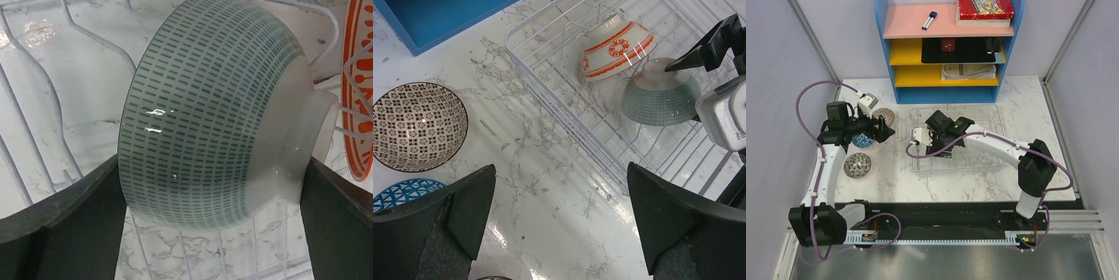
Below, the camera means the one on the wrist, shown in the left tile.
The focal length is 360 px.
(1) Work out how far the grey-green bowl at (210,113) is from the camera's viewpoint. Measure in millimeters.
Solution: 119 mm.
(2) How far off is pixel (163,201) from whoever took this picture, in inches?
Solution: 5.3 in.
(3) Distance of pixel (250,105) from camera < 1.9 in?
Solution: No.
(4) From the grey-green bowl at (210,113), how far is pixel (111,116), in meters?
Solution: 0.140 m.
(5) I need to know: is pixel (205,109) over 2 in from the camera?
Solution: Yes.
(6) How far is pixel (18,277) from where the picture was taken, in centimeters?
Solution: 7.1 cm.
